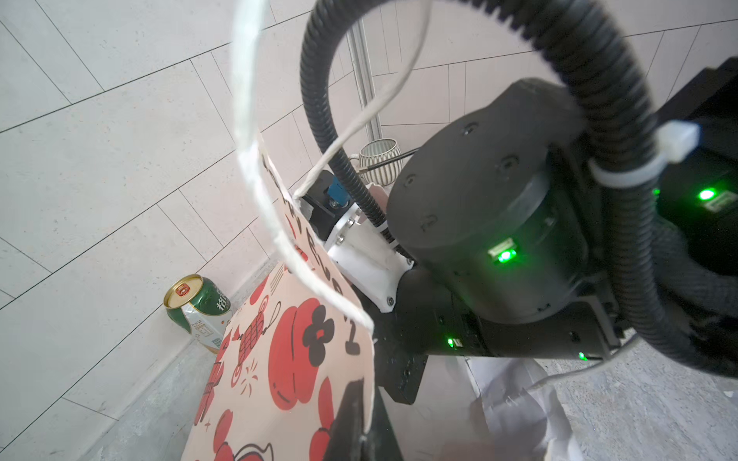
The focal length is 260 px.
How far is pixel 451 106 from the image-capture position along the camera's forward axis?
67.8 centimetres

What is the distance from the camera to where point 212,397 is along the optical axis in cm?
16.8

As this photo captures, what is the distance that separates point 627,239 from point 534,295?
29 millimetres

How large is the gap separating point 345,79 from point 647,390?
0.74m

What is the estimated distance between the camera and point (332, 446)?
0.06 m

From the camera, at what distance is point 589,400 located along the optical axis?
259mm

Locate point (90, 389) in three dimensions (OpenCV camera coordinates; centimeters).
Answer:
(-39.5, 20.9, 33.8)

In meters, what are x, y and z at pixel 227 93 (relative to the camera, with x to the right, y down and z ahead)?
(-0.245, -0.219, 0.449)

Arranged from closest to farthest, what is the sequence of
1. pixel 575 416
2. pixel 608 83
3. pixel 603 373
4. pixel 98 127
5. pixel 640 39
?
pixel 608 83, pixel 575 416, pixel 603 373, pixel 98 127, pixel 640 39

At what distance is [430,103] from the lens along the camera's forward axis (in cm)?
70.0

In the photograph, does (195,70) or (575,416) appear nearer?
(575,416)

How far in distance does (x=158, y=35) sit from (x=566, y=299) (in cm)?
52.5

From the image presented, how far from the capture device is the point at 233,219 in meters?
0.49

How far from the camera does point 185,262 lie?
16.84 inches

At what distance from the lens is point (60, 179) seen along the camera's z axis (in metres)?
0.30

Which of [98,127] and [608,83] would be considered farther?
[98,127]

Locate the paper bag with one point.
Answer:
(279, 360)

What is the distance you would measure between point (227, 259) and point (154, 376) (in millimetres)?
207
